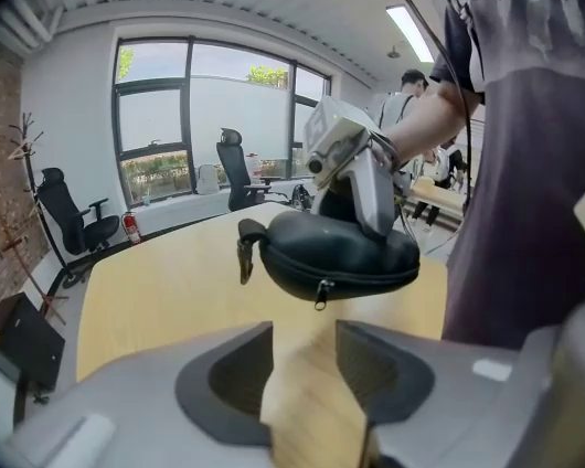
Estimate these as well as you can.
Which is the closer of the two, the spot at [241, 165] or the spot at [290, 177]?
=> the spot at [241, 165]
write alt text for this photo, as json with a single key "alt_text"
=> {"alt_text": "fisheye view of an office where a person uses a handheld gripper to hold a black zippered case above a light wooden table"}
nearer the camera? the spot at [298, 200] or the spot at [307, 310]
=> the spot at [307, 310]
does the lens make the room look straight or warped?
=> warped, like a fisheye
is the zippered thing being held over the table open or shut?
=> looks shut
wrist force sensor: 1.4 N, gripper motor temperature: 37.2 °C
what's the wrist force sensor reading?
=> 1.4 N
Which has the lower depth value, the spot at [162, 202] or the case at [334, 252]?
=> the case at [334, 252]
